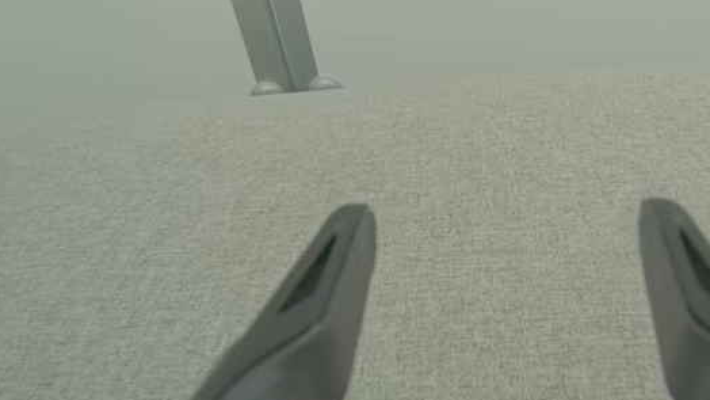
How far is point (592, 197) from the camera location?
0.282 meters

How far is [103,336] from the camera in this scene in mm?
273

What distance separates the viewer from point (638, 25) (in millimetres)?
656

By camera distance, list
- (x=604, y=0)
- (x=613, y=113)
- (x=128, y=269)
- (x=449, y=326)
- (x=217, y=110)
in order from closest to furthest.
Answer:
(x=449, y=326), (x=128, y=269), (x=613, y=113), (x=217, y=110), (x=604, y=0)

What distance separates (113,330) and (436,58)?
52.2 cm

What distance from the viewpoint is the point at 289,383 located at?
8.1cm

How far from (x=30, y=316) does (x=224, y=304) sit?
79 millimetres

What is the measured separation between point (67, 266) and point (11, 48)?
0.584 m

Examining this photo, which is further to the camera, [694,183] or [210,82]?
[210,82]

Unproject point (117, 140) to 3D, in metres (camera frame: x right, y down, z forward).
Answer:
(-0.136, -0.036, 0.422)

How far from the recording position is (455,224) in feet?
0.935

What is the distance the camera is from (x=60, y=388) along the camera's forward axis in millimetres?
257

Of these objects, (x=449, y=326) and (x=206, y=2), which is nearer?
(x=449, y=326)

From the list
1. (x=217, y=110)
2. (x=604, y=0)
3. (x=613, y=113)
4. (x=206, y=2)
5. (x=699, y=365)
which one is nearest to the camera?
(x=699, y=365)

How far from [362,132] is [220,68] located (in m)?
0.446

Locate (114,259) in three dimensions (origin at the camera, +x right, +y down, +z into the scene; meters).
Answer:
(-0.101, 0.025, 0.311)

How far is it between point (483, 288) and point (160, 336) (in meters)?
0.121

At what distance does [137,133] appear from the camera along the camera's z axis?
16.79 inches

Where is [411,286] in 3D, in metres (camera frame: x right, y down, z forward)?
(0.022, 0.034, 0.259)

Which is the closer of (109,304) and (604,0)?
(109,304)

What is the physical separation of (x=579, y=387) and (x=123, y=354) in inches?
6.44

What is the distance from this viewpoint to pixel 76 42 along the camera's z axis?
78.8 centimetres

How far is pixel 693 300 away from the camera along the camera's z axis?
8.0cm
